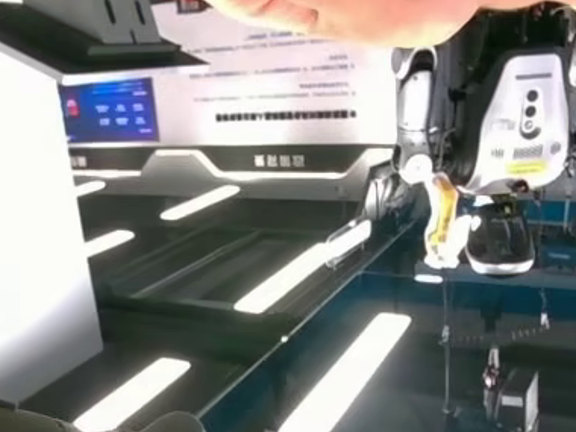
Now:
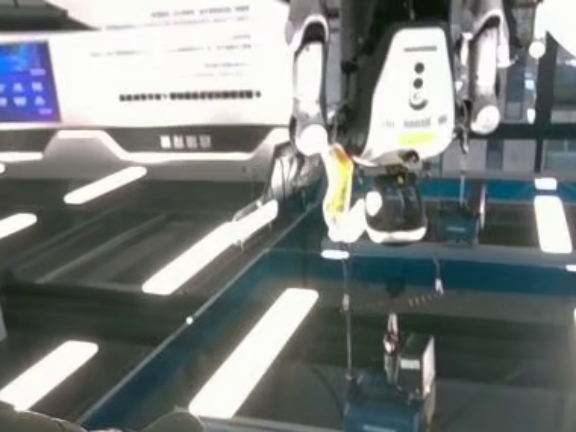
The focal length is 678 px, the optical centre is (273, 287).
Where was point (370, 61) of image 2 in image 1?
[480, 89]
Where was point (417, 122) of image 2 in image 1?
[528, 150]
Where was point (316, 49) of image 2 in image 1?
[423, 78]
